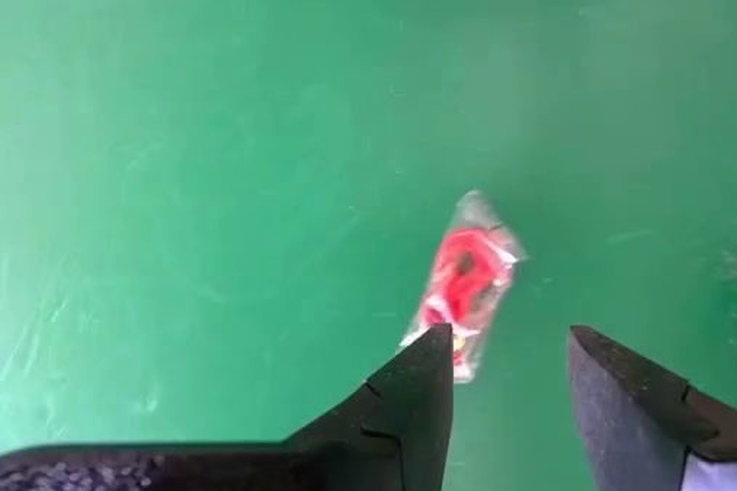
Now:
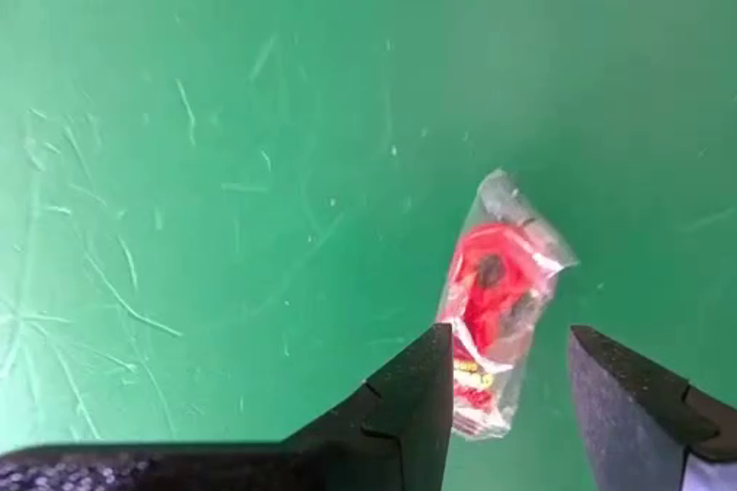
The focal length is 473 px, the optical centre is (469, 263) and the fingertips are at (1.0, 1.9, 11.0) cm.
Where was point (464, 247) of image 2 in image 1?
[445, 245]
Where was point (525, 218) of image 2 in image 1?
[492, 225]
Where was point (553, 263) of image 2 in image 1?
[511, 257]
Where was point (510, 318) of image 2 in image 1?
[480, 300]
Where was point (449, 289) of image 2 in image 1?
[433, 275]
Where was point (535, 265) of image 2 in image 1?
[498, 258]
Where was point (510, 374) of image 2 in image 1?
[477, 337]
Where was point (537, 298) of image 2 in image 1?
[499, 286]
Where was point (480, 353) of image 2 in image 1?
[454, 320]
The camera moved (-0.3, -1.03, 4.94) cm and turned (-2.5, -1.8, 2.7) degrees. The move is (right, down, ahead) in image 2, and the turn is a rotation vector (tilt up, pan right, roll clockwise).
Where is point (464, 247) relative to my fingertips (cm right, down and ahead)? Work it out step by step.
Same point in image 1: (445, 245)
Lens distortion: small
Corrected for the turn = (445, 245) rotated by (2.5, 1.8, -2.7) degrees = (459, 225)
Parallax in y = 225 - 247 = -22 px
Pixels from centre = 225 - 263 = -38 px
Depth = (focal length · move down - pixels from centre · move ahead) / parallax = (473 · (-1.03) - (-38) · 4.94) / (-22) = (-487.19 - (-187.72)) / (-22) = -299.47 / (-22) = 13.6 cm
Right of the camera = (x - centre x) · depth / focal length = (464 - 469) · 13.6 / 473 = -0.1 cm
Down from the camera = (y - centre y) · depth / focal length = (247 - 263) · 13.6 / 473 = -0.5 cm
Offset = (right, down, depth) - fingertips = (-0.1, -0.5, 13.6) - (1.0, 1.9, 11.0) = (-1.1, -2.4, 2.6) cm
If I closed now, would that point be between the fingertips? no
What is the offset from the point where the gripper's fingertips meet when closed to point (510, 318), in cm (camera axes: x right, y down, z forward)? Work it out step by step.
Same point in image 1: (480, 300)
Lens distortion: small
Corrected for the turn = (480, 300) rotated by (2.5, 1.8, -2.7) degrees = (496, 278)
Parallax in y = 278 - 318 = -40 px
Pixels from centre = 278 - 263 = 15 px
Depth = (focal length · move down - pixels from centre · move ahead) / parallax = (473 · (-1.03) - 15 · 4.94) / (-40) = (-487.19 - 74.1) / (-40) = -561.29 / (-40) = 14.0 cm
Right of the camera = (x - centre x) · depth / focal length = (510 - 469) · 14.0 / 473 = 1.2 cm
Down from the camera = (y - centre y) · depth / focal length = (318 - 263) · 14.0 / 473 = 1.6 cm
Offset = (right, down, depth) - fingertips = (1.2, 1.6, 14.0) - (1.0, 1.9, 11.0) = (0.2, -0.3, 3.0) cm
If I closed now, would that point be between the fingertips? no
